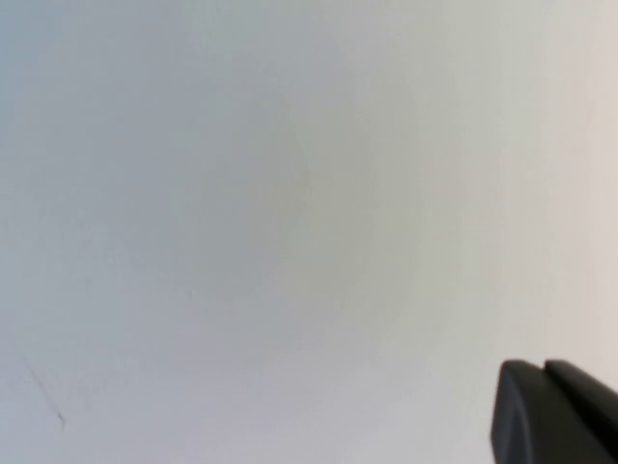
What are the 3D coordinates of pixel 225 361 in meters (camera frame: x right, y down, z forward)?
(-0.038, 0.061, 0.289)

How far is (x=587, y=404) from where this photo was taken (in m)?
0.092

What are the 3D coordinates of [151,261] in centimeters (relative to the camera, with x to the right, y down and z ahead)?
(-7.2, 1.1, 27.9)

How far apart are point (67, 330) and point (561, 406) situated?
237mm

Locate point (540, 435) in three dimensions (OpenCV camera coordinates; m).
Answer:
(0.034, 0.028, 0.084)

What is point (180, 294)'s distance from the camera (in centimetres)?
28.3

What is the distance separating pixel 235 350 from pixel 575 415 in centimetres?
21.5

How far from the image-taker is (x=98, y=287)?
276mm

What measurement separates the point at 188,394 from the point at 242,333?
40 millimetres

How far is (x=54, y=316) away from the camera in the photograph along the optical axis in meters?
0.273

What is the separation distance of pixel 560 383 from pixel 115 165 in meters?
0.223

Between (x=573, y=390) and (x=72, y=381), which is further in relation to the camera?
(x=72, y=381)

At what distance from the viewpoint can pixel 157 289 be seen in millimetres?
281

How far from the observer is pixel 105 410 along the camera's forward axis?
280mm

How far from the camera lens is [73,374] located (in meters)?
0.277

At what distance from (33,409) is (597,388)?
253 millimetres

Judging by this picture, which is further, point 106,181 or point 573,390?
point 106,181

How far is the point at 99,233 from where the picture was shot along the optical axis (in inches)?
10.77

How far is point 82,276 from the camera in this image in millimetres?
274

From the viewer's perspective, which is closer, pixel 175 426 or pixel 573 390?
pixel 573 390

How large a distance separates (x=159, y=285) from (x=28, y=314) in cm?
6.0
